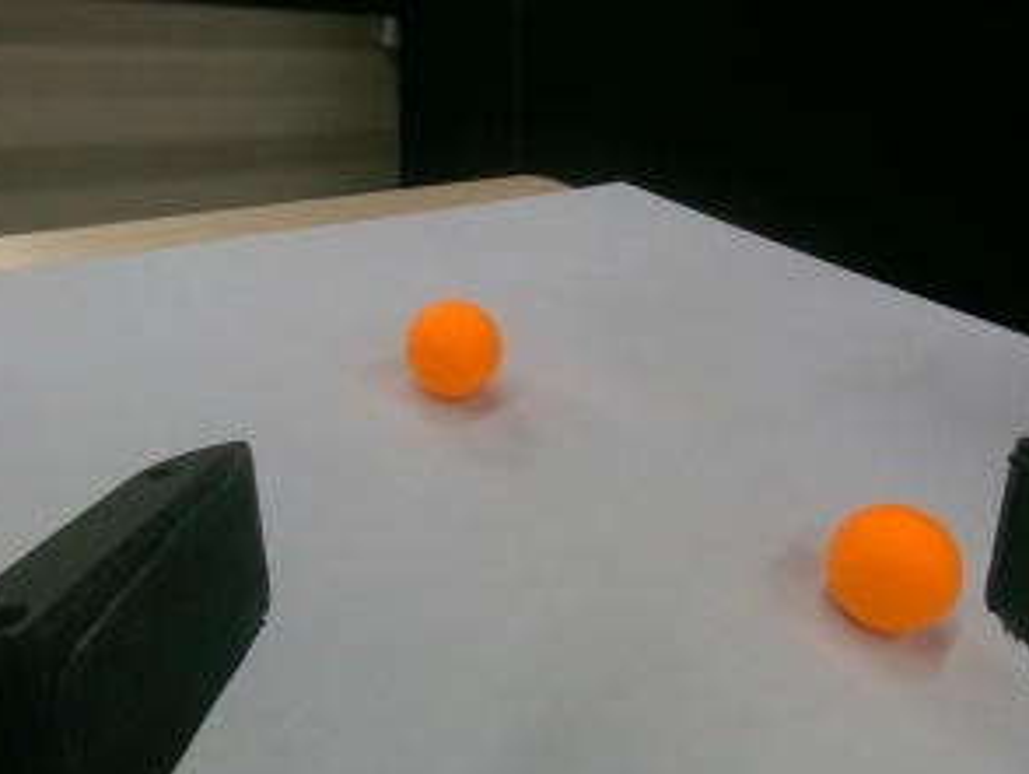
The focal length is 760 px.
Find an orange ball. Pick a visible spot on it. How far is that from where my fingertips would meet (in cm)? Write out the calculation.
Where the fingertips would meet: pixel (614, 471), depth ~ 11.4 cm
Orange ball: pixel (897, 569), depth ~ 22.5 cm
Forward = object depth - fingertip depth = 22.5 - 11.4 = 11.1 cm
Right of the fingertips ~ 9.4 cm
Down from the fingertips ~ 3.7 cm
Straight-line distance = sqrt(forward**2 + right**2 + down**2) = sqrt(11.1**2 + 9.4**2 + 3.7**2) = 15.0 cm
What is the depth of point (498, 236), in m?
0.51
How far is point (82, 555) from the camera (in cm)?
6.3
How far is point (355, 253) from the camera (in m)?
0.44
